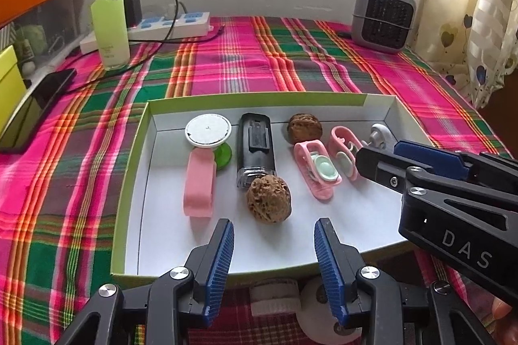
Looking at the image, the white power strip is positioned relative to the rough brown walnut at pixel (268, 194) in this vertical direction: up.
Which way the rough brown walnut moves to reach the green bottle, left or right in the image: left.
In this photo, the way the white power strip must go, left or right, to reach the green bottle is left.
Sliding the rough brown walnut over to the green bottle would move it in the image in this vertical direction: up.
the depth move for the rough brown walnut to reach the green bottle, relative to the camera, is farther
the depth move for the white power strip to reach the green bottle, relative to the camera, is closer
